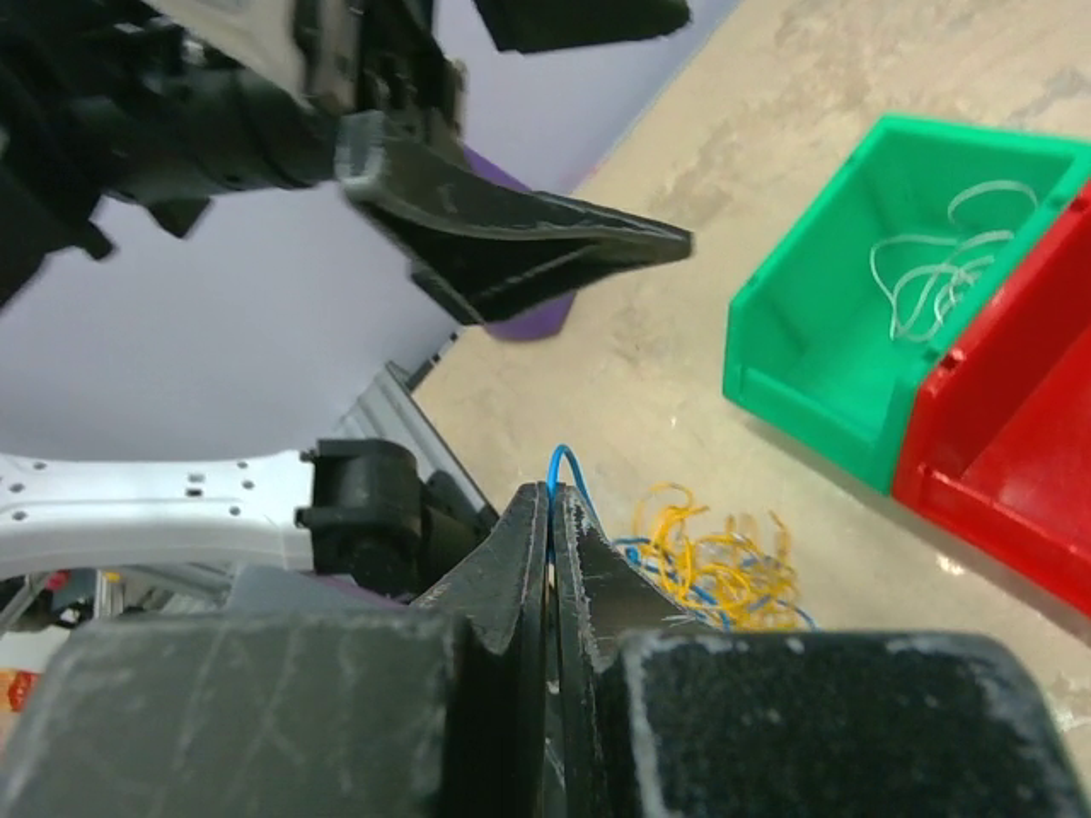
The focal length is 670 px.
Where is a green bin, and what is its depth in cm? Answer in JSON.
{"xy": [812, 365], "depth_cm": 42.1}
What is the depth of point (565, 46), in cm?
26.3
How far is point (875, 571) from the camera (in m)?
0.347
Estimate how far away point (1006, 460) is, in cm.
33.0
